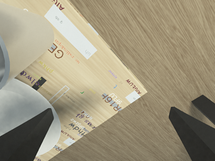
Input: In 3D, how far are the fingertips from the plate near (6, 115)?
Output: 22.8 centimetres.
